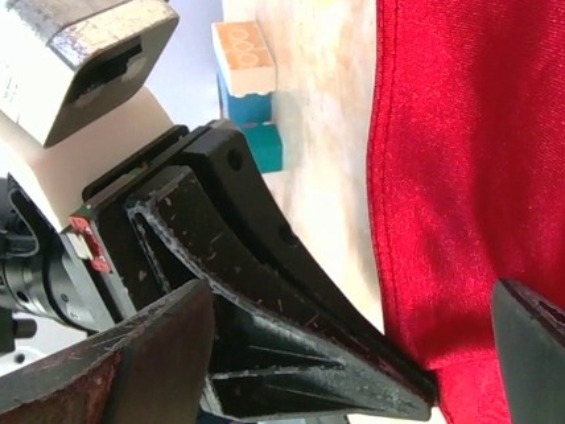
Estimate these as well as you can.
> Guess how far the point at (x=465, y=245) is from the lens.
Close to 16.0 cm.
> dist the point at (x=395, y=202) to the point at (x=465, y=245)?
Approximately 3.3 cm.
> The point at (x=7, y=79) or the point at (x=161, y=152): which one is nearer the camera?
The point at (x=7, y=79), by the look of it.
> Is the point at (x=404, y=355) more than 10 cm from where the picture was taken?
yes
